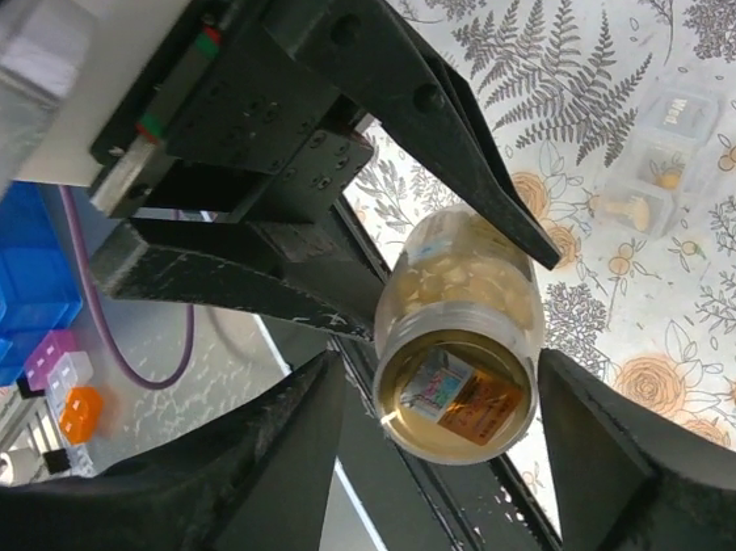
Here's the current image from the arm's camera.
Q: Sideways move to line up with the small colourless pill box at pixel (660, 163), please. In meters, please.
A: 0.128 meters to the right.
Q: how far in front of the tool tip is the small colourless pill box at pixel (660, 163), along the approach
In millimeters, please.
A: About 187 millimeters.
